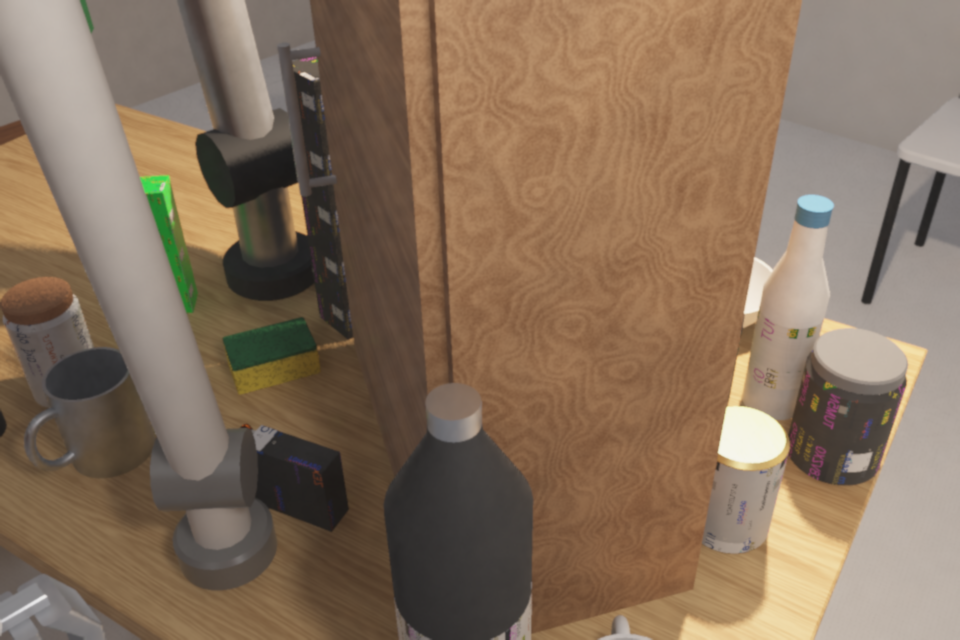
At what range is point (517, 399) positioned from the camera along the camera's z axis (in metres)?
0.59

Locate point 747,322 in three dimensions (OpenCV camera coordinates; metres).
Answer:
(0.290, 0.003, 1.010)

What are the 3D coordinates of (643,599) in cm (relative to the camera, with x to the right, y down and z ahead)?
(13.3, 22.8, 75.9)

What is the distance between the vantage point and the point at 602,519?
68.3cm

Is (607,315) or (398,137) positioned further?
(607,315)

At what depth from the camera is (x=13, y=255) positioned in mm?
1212

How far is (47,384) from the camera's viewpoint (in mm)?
859

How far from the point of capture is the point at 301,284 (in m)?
1.12

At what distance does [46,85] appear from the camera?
1.544ft

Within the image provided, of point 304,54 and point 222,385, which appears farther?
point 222,385

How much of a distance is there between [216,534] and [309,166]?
0.38 metres

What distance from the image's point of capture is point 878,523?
6.289 ft

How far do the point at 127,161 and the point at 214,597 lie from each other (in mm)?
405

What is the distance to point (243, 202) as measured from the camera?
104.7 cm

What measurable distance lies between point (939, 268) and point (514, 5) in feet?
8.44

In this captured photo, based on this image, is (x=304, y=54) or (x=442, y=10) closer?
(x=442, y=10)

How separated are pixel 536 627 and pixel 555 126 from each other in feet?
1.41
